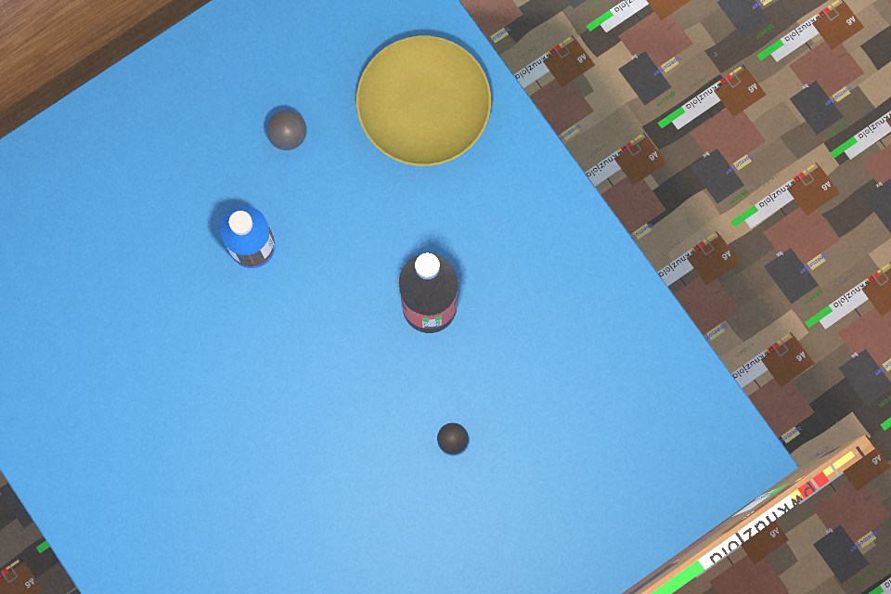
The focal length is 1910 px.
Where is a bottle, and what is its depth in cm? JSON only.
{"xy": [429, 292], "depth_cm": 242.0}
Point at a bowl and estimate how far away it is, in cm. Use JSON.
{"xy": [423, 100], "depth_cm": 269.2}
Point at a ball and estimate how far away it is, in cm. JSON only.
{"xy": [452, 438], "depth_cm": 257.0}
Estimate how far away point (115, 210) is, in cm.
266.8
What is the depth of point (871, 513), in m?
3.33
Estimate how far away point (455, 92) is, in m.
2.69
